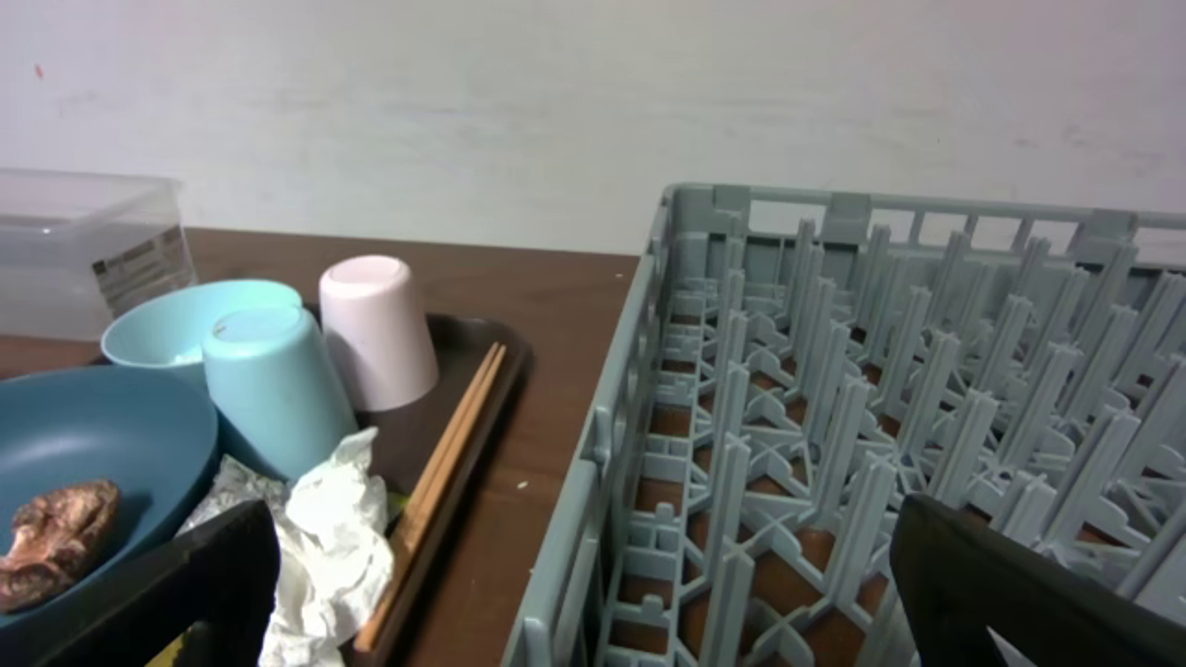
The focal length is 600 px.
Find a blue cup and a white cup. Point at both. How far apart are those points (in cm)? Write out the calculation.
Blue cup: pixel (278, 395), depth ~ 30.8 cm
White cup: pixel (373, 308), depth ~ 35.7 cm
Gap in the image plane ~ 5.6 cm
Depth gap = 35.7 - 30.8 = 4.9 cm
Straight-line distance = sqrt(gap in the image plane**2 + depth gap**2) = sqrt(5.6**2 + 4.9**2) = 7.4 cm
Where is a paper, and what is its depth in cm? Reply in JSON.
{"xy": [330, 510], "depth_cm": 27.5}
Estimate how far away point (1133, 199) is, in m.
0.521
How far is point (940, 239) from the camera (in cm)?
54.9
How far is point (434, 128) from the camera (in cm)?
59.1
